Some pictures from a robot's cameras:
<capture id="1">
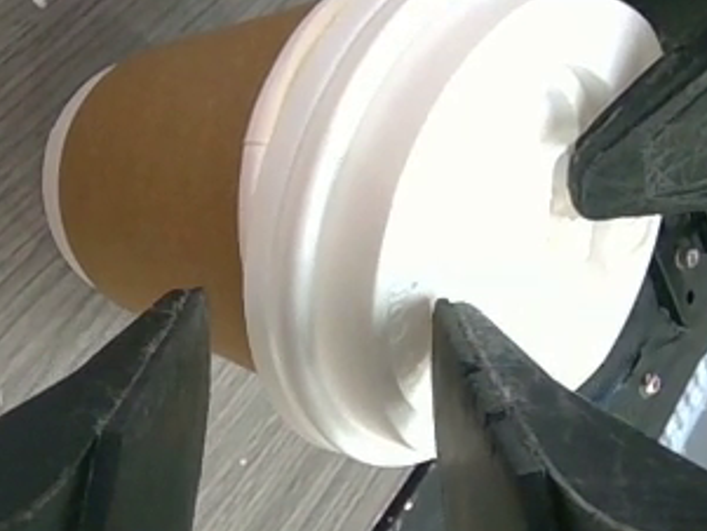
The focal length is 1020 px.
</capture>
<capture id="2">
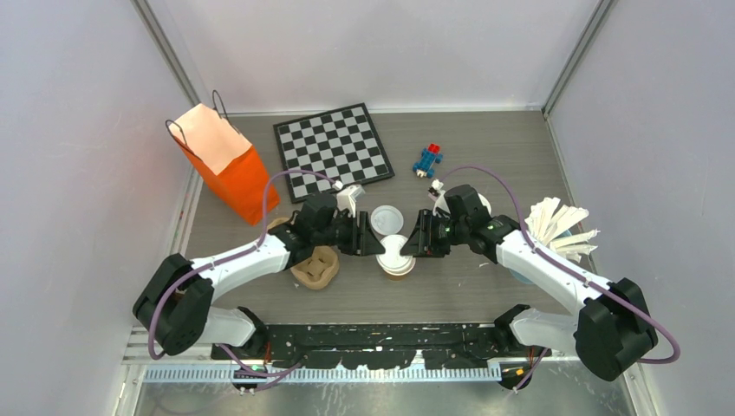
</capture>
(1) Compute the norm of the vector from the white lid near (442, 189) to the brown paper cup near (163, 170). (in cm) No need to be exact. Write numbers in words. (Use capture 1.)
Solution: six centimetres
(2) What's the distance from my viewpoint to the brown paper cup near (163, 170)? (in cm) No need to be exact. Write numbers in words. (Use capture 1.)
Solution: eighteen centimetres
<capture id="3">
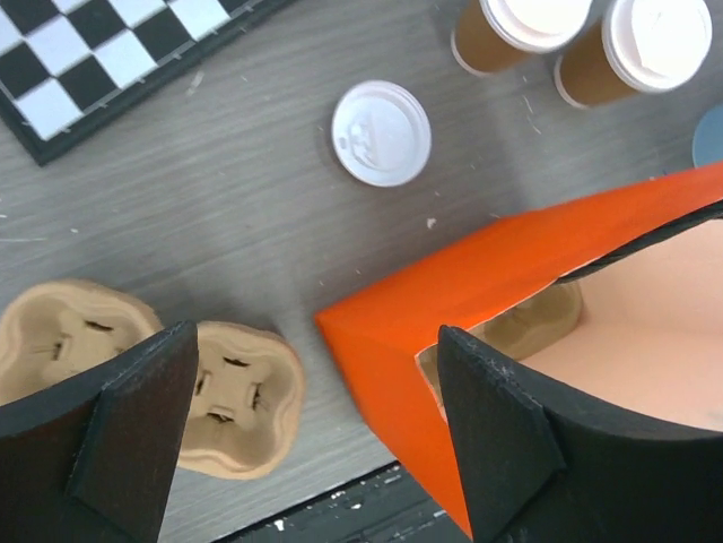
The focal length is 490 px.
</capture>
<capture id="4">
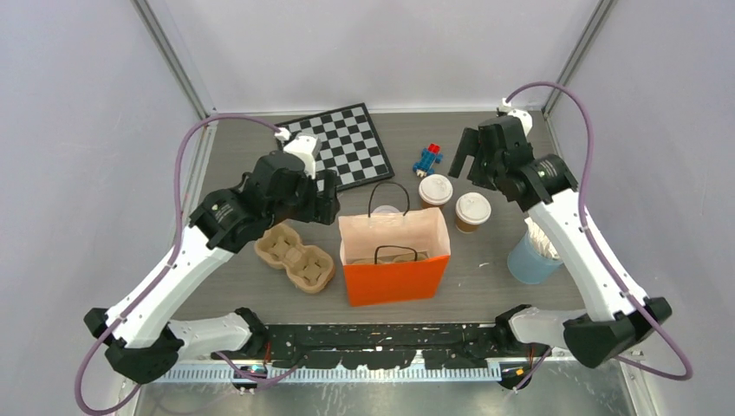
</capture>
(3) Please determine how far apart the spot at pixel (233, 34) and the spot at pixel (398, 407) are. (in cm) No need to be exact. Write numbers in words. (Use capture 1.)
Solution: eight centimetres
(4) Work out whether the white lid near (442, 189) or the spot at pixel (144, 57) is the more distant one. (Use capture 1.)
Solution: the spot at pixel (144, 57)
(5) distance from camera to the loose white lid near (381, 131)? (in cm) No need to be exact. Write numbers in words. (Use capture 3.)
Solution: forty-four centimetres
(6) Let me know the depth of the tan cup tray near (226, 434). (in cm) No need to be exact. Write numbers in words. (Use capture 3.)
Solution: thirty-six centimetres
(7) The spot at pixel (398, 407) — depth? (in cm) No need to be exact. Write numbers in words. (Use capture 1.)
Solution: fifteen centimetres
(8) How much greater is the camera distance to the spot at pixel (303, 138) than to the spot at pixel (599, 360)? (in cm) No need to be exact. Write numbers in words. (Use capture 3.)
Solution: six centimetres
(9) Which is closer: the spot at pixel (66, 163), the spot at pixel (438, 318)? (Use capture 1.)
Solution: the spot at pixel (438, 318)
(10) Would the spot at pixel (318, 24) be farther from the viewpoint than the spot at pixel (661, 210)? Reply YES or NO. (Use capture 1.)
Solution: NO
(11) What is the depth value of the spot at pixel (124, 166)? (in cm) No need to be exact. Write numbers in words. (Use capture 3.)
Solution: thirty-nine centimetres
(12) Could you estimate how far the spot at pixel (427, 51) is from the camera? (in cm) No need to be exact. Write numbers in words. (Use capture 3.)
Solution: forty-six centimetres
